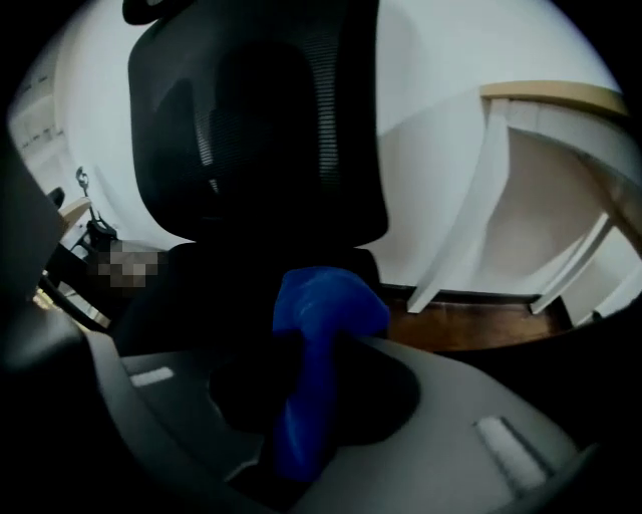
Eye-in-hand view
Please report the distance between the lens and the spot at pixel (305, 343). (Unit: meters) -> 0.092
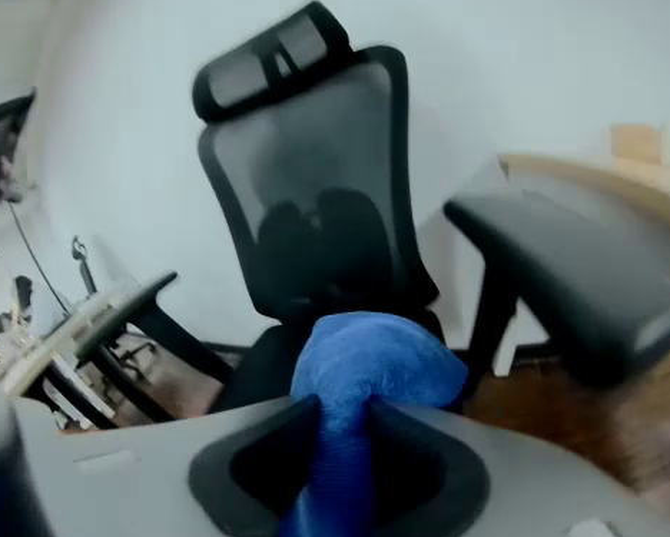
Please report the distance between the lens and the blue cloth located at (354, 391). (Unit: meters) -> 0.093
